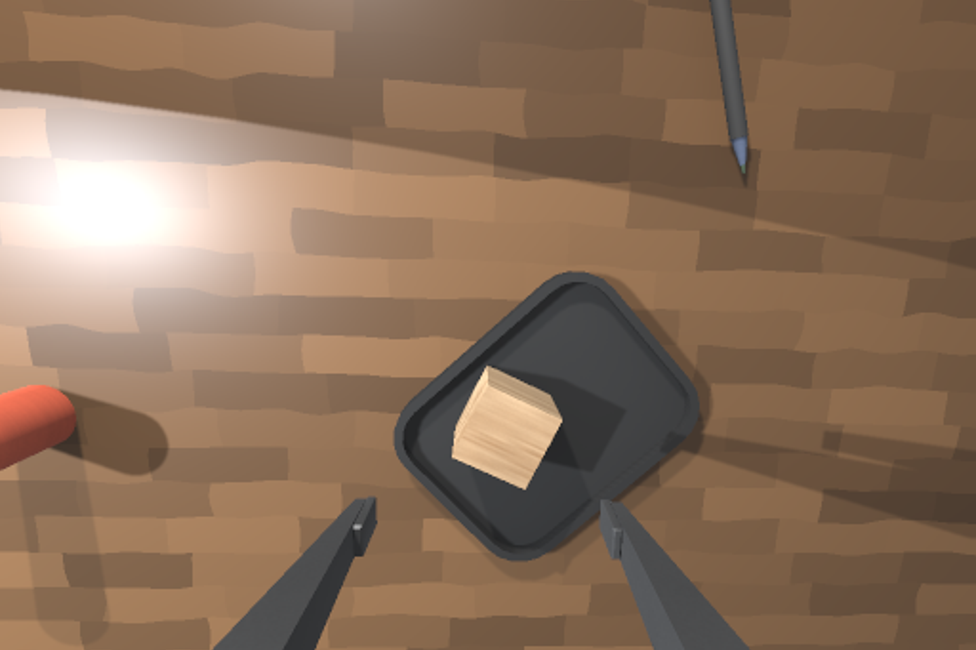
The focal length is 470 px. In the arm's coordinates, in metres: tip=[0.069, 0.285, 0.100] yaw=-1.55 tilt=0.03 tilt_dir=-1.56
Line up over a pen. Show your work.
Pen: pixel (729, 71)
Going straight down, the gripper lands at: (484, 410)
Offset right in the picture ≈ 0.110 m
Offset up in the picture ≈ 0.153 m
Picture right, in the arm's axes = (cos(yaw), sin(yaw)) = (cos(-1.55), sin(-1.55)) = (0.021, -1.000)
Picture up, in the arm's axes = (-sin(yaw), cos(yaw)) = (1.000, 0.021)
Move = offset right × picture right + offset up × picture up = 0.110 × (0.021, -1.000) + 0.153 × (1.000, 0.021) = (0.155, -0.107) m
Goal = tip + move = (0.069, 0.285) + (0.155, -0.107) = (0.224, 0.178) m
Distance to move = √(0.155² + (-0.107)²) = 0.188 m
Lined up already (within 0.02 m)? 0.188 ≥ 0.02, so no
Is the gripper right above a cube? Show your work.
Cube: pixel (506, 427)
Going straight down, the gripper lands at: (484, 410)
Offset right in the picture ≈ 0.009 m
Offset up in the picture ≈ -0.008 m
Picture right, in the arm's axes = (cos(yaw), sin(yaw)) = (cos(-1.55), sin(-1.55)) = (0.021, -1.000)
Picture up, in the arm's axes = (-sin(yaw), cos(yaw)) = (1.000, 0.021)
Move = offset right × picture right + offset up × picture up = 0.009 × (0.021, -1.000) + (-0.008) × (1.000, 0.021) = (-0.008, -0.009) m
Goal = tip + move = (0.069, 0.285) + (-0.008, -0.009) = (0.061, 0.276) m
Distance to move = √((-0.008)² + (-0.009)²) = 0.012 m
Lined up (within 0.02 m)? 0.012 < 0.02, so yes
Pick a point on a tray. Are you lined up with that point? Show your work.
Tray: pixel (593, 395)
Going straight down, the gripper lands at: (484, 410)
Offset right in the picture ≈ 0.057 m
Offset up in the picture ≈ -0.005 m (measured in the arm's xy plane; from this camera angle, the point appears above the landing spot)
Picture right, in the arm's axes = (cos(yaw), sin(yaw)) = (cos(-1.55), sin(-1.55)) = (0.021, -1.000)
Picture up, in the arm's axes = (-sin(yaw), cos(yaw)) = (1.000, 0.021)
Move = offset right × picture right + offset up × picture up = 0.057 × (0.021, -1.000) + (-0.005) × (1.000, 0.021) = (-0.004, -0.057) m
Goal = tip + move = (0.069, 0.285) + (-0.004, -0.057) = (0.065, 0.228) m
Distance to move = √((-0.004)² + (-0.057)²) = 0.057 m
Lined up (within 0.02 m)? 0.057 ≥ 0.02, so no
